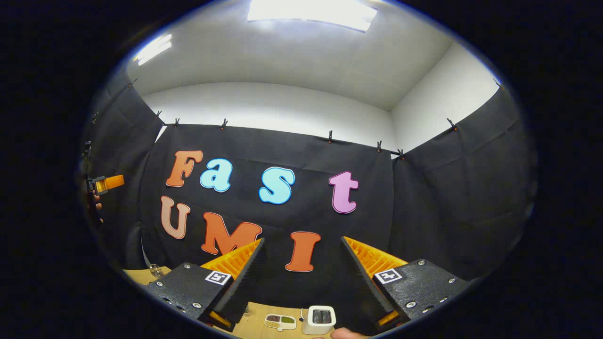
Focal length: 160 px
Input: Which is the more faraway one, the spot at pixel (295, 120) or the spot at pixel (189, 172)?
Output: spot at pixel (295, 120)
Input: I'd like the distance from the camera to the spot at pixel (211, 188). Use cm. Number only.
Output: 78
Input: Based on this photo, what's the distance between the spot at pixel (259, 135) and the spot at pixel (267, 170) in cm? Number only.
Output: 31
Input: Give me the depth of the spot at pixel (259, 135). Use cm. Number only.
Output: 96
